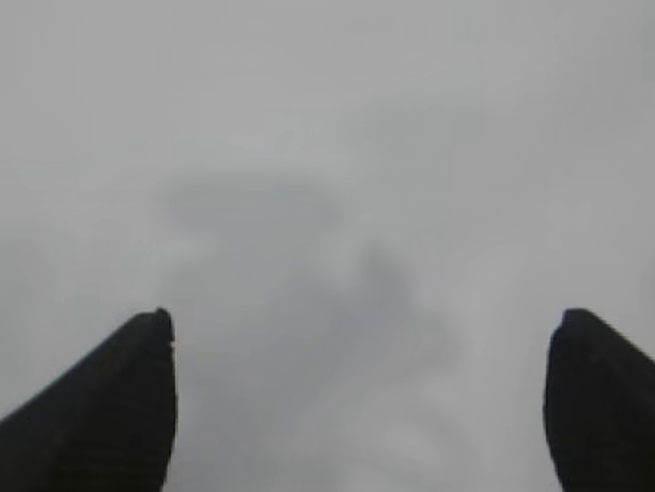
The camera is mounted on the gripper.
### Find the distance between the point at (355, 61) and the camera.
The depth is 47.9 cm.

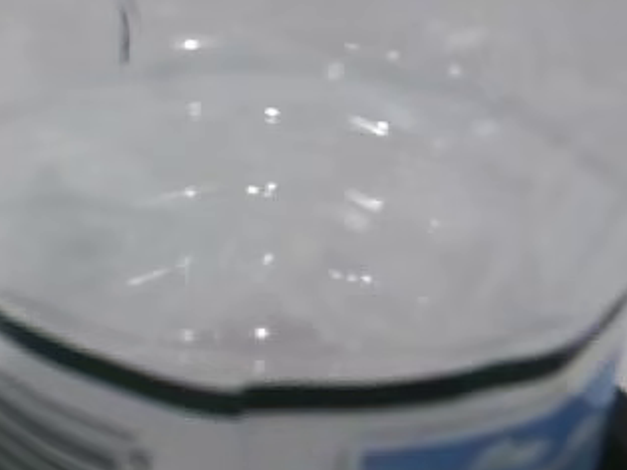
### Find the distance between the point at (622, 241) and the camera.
The depth is 31.6 cm.

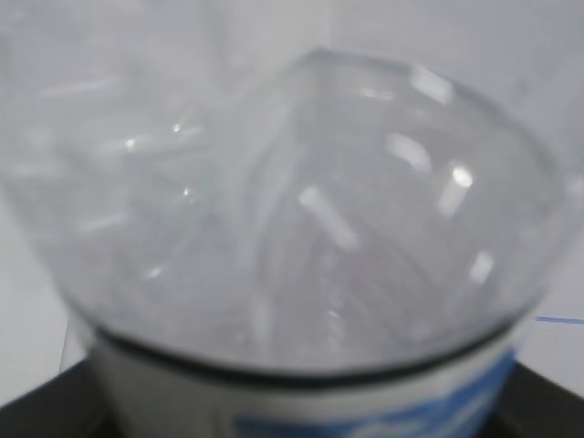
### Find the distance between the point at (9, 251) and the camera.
The depth is 41.6 cm.

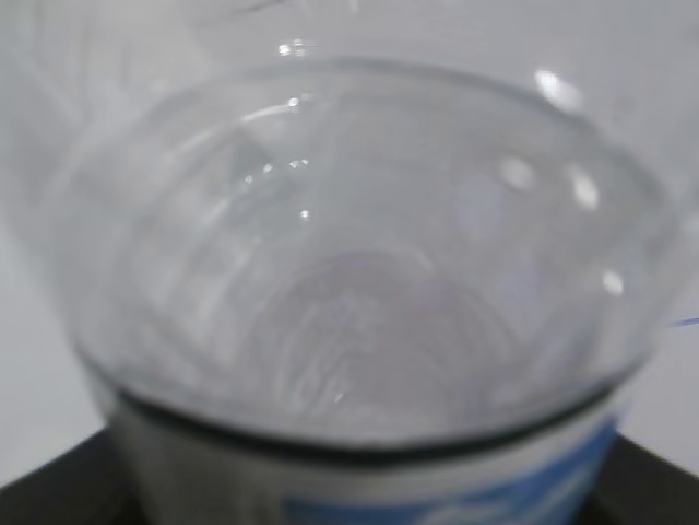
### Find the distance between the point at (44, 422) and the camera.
The depth is 41.4 cm.

